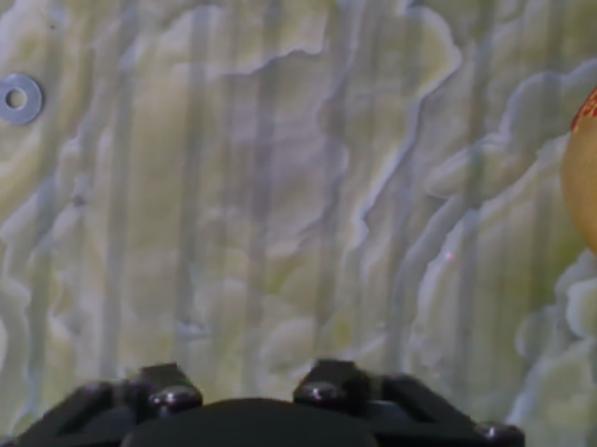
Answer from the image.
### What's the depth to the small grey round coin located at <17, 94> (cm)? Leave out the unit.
41.6

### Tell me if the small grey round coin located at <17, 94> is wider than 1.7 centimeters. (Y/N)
Y

